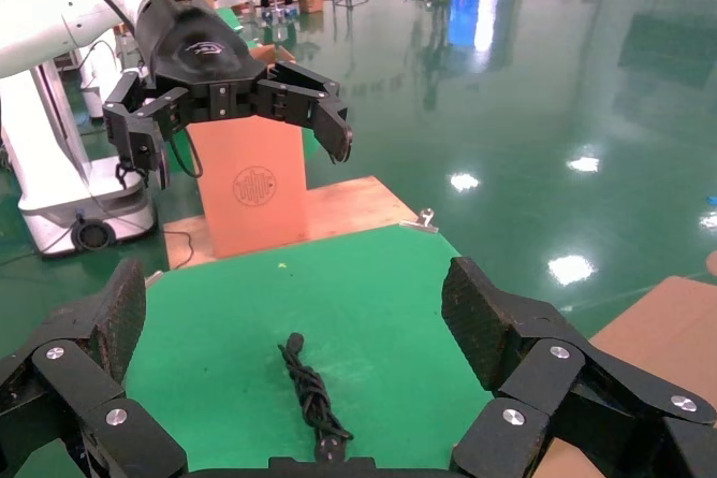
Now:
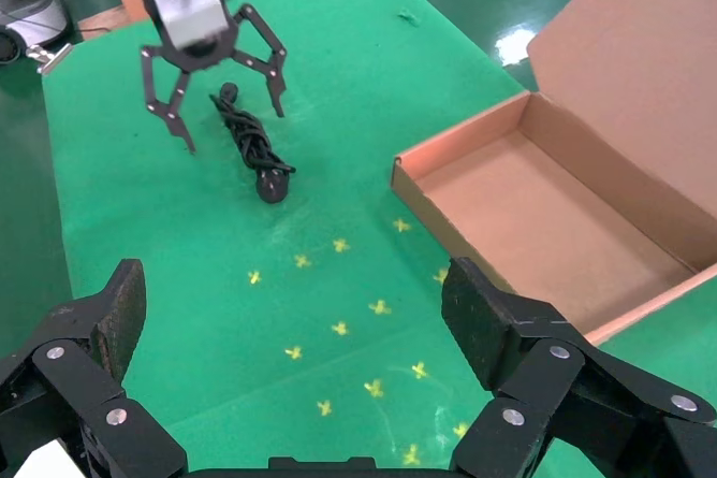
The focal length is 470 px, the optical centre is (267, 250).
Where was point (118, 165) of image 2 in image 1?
[184, 399]
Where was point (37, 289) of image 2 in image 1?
[65, 477]
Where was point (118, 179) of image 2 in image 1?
[182, 414]
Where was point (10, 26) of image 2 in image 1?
[106, 221]
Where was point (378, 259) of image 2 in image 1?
out of view
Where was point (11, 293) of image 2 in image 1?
out of view
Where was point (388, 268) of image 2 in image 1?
out of view
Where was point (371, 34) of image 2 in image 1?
[428, 300]
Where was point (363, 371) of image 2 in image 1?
out of view
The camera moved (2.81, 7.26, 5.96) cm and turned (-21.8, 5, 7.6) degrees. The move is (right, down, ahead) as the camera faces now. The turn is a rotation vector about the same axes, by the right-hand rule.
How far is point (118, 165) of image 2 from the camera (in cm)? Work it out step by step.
Match in image 1: (184, 399)
Lens distortion: small
With the camera's turn undone = (184, 399) rotated by (21.8, -5, -7.6) degrees = (154, 229)
Disparity in y = 229 - 165 = 64 px
Pixels from centre = 229 - 250 = -21 px
Depth = (focal length * move down - pixels from centre * move ahead) / disparity = (470 * 7.26 - (-21) * 5.96) / 64 = (3412.2 - (-125.16)) / 64 = 3537.36 / 64 = 55.3 cm
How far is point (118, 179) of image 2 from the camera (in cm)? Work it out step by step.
Match in image 1: (182, 414)
Lens distortion: small
With the camera's turn undone = (182, 414) rotated by (21.8, -5, -7.6) degrees = (155, 242)
Disparity in y = 242 - 179 = 63 px
Pixels from centre = 242 - 250 = -8 px
Depth = (focal length * move down - pixels from centre * move ahead) / disparity = (470 * 7.26 - (-8) * 5.96) / 63 = (3412.2 - (-47.68)) / 63 = 3459.88 / 63 = 54.9 cm
